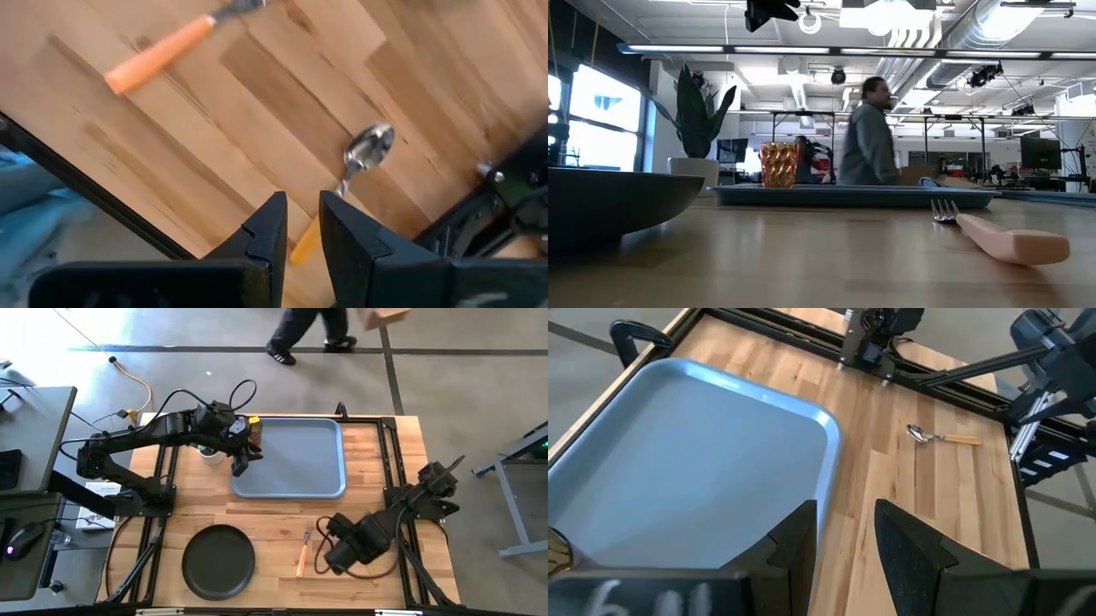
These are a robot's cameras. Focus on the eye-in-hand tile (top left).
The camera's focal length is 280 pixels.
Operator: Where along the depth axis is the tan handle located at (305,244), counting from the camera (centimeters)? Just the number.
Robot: 32.8
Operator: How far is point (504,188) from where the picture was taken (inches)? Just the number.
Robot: 11.7
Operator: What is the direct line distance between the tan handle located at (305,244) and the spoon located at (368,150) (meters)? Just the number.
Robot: 0.132
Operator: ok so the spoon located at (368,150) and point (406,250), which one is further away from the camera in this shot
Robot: spoon located at (368,150)
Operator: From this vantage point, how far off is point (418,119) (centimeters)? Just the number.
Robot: 29.6
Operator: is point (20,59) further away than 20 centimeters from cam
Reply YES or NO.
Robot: YES
